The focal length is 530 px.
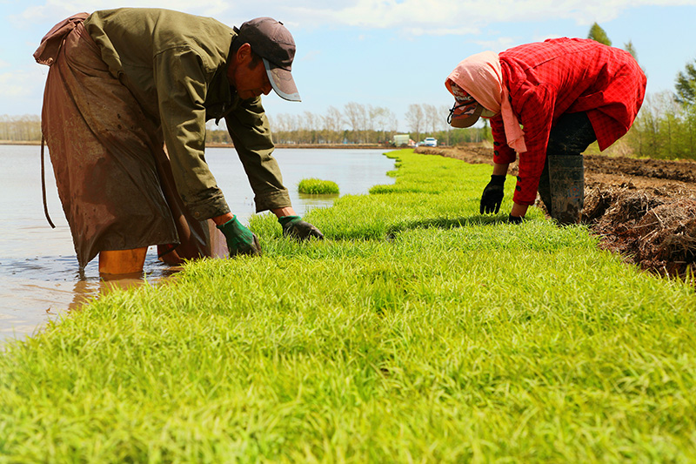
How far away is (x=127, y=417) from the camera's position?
1.29m

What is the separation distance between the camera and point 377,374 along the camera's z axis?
168cm

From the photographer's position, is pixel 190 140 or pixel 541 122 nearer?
pixel 190 140

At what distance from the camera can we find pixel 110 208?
321cm

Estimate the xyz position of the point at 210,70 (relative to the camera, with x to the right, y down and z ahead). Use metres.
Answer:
(-0.78, -0.92, 3.01)

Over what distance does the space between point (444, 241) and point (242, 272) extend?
1.54m

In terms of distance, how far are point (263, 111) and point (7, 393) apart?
2.98 metres

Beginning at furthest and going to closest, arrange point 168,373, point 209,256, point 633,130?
point 633,130 → point 209,256 → point 168,373

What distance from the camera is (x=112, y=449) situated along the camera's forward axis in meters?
1.21

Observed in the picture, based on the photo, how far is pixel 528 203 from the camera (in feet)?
14.7

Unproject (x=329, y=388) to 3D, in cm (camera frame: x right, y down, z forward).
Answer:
(-5, 45, 152)

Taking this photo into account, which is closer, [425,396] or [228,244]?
[425,396]

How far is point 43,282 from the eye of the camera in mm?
3436

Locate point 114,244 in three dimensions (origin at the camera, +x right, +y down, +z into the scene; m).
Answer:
(-1.45, 0.08, 3.28)

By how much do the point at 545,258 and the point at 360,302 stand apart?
1.36m

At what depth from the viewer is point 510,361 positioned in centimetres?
166

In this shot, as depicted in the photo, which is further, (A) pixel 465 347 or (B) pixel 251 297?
(B) pixel 251 297

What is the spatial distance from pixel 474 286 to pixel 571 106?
267 centimetres

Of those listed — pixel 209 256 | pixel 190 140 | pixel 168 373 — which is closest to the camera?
pixel 168 373

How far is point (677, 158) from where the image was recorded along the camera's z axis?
2114 centimetres

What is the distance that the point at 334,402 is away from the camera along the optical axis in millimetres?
1472

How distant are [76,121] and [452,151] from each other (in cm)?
3539

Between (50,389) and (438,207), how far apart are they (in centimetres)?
518
